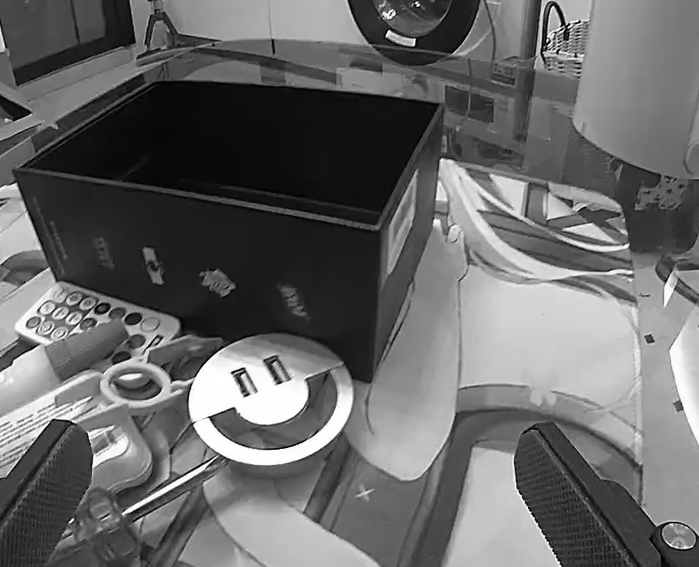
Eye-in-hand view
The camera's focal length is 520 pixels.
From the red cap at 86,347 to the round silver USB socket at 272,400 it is 0.08 m.
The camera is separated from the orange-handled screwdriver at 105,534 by 0.13 m.
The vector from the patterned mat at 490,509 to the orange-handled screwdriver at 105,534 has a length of 0.13 m.
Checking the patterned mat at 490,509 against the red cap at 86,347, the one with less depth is the patterned mat.
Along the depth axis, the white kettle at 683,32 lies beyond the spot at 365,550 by 0.14 m.
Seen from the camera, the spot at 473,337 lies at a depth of 0.22 m.
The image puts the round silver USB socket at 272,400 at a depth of 0.18 m.
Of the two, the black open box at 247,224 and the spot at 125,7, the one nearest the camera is the black open box at 247,224.
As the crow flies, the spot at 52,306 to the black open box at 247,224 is 0.13 m.
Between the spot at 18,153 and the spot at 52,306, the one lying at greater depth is the spot at 18,153.
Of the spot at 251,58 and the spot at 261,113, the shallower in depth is the spot at 261,113.
